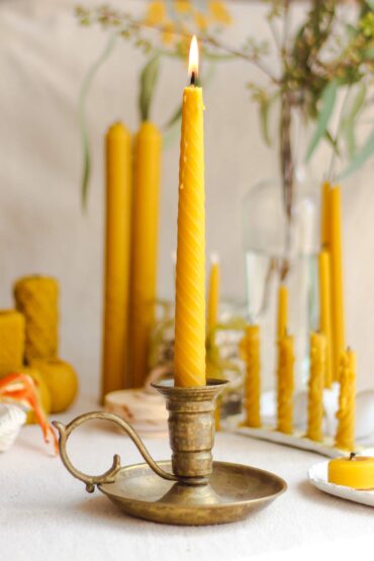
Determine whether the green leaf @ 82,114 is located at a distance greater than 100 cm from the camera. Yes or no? yes
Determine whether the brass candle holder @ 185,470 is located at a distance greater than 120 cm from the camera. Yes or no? no
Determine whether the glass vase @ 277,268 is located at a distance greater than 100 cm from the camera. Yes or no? yes
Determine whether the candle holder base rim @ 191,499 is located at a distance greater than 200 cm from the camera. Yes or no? no
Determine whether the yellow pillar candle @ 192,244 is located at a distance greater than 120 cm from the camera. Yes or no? no
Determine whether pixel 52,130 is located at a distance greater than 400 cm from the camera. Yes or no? no
